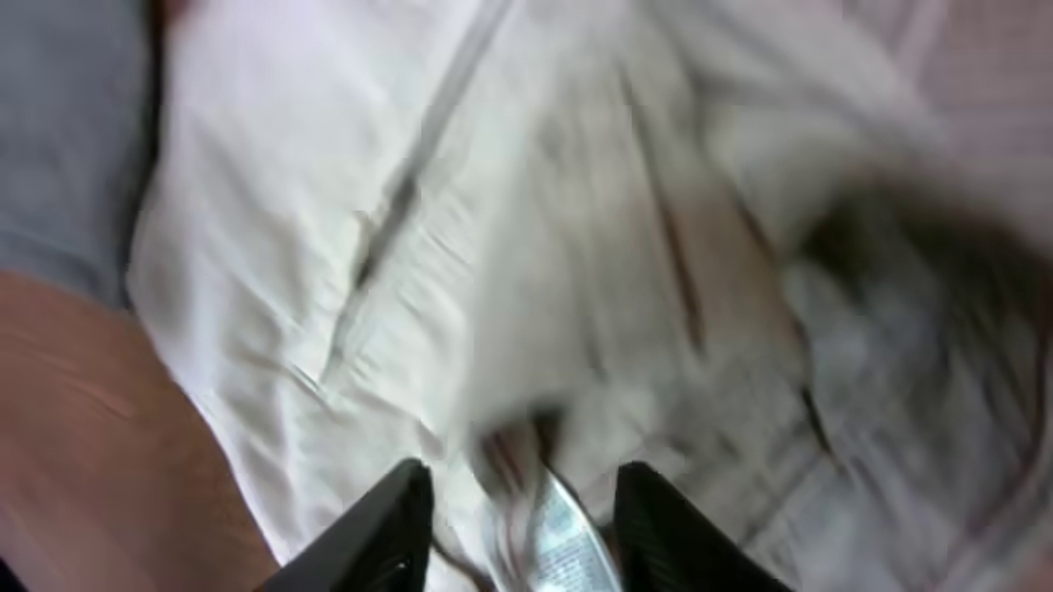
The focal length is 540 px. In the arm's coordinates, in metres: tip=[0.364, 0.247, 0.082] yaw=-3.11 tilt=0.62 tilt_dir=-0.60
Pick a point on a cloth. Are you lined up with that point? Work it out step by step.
Cloth: pixel (496, 191)
Where the gripper would land if it went straight down: (658, 386)
Offset right in the image: about -0.060 m
Offset up in the image: about 0.064 m
Image right, in the arm's axes = (cos(yaw), sin(yaw)) = (cos(-3.11), sin(-3.11)) = (-1.000, -0.032)
Image up, in the arm's axes = (-sin(yaw), cos(yaw)) = (0.032, -1.000)
Move = offset right * image right + offset up * image up = -0.060 * (-1.000, -0.032) + 0.064 * (0.032, -1.000) = (0.062, -0.062) m
Goal = tip + move = (0.364, 0.247) + (0.062, -0.062) = (0.426, 0.185) m
Length of the move = sqrt(0.062^2 + (-0.062)^2) = 0.088 m
Lined up (within 0.02 m)? 0.088 >= 0.02, so no
